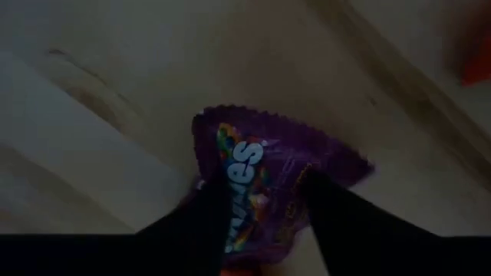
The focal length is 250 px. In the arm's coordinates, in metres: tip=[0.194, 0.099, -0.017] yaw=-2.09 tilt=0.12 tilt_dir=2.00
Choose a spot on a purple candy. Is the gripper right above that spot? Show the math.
Purple candy: at (265, 172)
Spot straight below the gripper: (271, 182)
Gap right in the image ≈ -0.003 m
Gap up in the image ≈ 0.012 m
Image right, in the arm's axes = (cos(yaw), sin(yaw)) = (cos(-2.09), sin(-2.09)) = (-0.496, -0.868)
Image up, in the arm's axes = (-sin(yaw), cos(yaw)) = (0.868, -0.496)
Move = gap right × image right + gap up × image up = -0.003 × (-0.496, -0.868) + 0.012 × (0.868, -0.496) = (0.012, -0.003) m
Goal = tip + move = (0.194, 0.099) + (0.012, -0.003) = (0.206, 0.096) m
Length of the move = √(0.012² + (-0.003)²) = 0.012 m
Lined up (within 0.02 m)? 0.012 < 0.02, so yes
